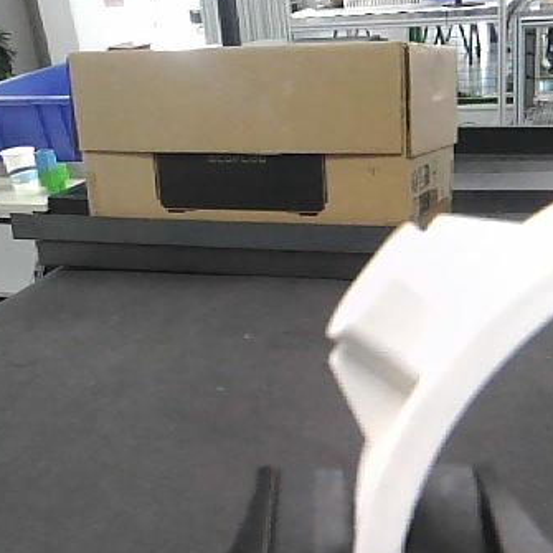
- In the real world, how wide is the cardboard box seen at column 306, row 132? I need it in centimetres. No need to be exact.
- The real width of the cardboard box seen at column 306, row 132 is roughly 21 cm.
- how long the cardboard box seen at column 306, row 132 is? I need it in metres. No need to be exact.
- Judging from the image, the cardboard box seen at column 306, row 132 is about 0.50 m long.
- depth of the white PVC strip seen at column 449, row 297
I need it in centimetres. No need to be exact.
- In this image, the depth of the white PVC strip seen at column 449, row 297 is roughly 9 cm.
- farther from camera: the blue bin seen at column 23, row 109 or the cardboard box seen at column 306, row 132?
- Of the pair the blue bin seen at column 23, row 109 and the cardboard box seen at column 306, row 132, the one farther out is the blue bin.
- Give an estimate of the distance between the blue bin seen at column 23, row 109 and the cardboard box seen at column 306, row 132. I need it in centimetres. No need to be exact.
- From the blue bin seen at column 23, row 109 to the cardboard box seen at column 306, row 132 it is 100 cm.
